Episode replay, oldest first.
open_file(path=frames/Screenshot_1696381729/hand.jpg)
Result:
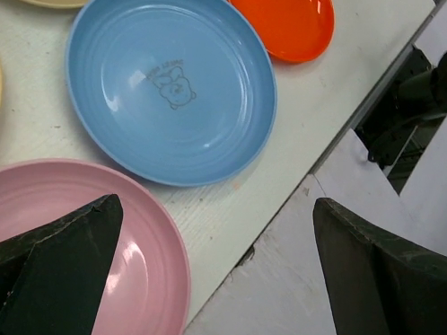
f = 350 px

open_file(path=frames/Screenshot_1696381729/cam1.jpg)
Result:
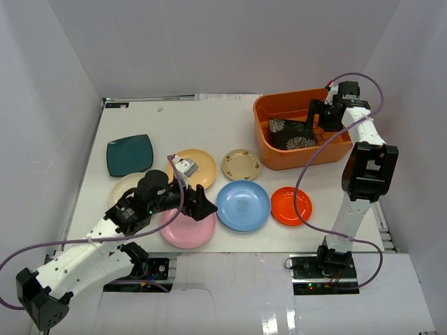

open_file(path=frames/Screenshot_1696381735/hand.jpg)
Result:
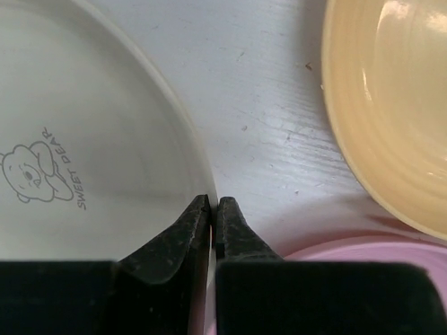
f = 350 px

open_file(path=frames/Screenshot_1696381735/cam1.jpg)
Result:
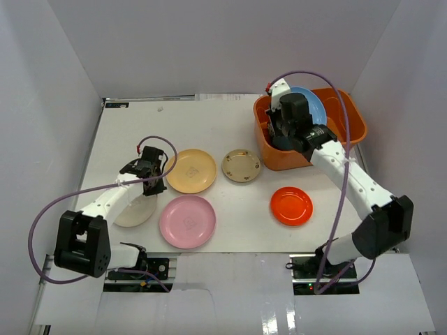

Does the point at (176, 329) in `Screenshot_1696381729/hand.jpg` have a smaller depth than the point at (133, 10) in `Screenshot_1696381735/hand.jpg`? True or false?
False
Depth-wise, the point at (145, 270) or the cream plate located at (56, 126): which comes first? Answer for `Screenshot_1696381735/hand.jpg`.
The point at (145, 270)
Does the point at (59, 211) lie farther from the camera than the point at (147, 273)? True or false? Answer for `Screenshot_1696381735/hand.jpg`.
True
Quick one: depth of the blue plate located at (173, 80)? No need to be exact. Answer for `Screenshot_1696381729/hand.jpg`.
34 centimetres
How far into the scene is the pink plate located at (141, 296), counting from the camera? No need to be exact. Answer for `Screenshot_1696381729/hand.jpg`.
30 centimetres
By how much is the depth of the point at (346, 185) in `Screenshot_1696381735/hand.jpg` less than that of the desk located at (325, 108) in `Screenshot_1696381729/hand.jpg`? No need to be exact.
24 centimetres
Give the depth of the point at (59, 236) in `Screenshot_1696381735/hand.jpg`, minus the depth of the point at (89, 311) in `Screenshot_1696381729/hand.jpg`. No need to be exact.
9 centimetres
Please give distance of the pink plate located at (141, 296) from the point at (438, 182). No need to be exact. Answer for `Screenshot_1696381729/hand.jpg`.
45 centimetres
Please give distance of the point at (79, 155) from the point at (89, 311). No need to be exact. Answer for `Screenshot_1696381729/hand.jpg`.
20 centimetres
